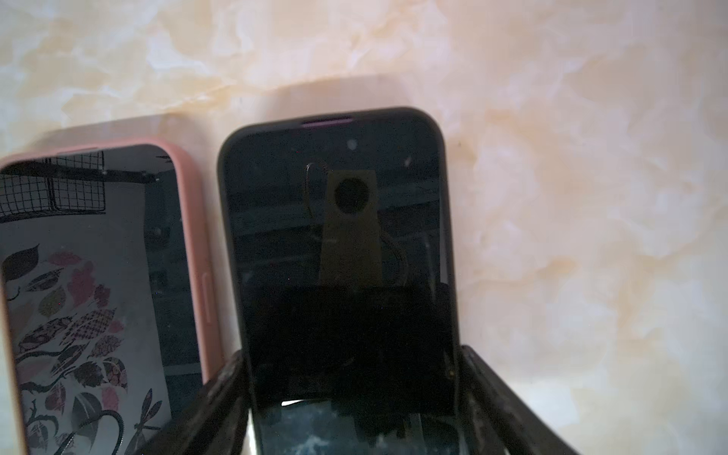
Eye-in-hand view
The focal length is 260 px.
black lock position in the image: not visible
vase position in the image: no vase visible
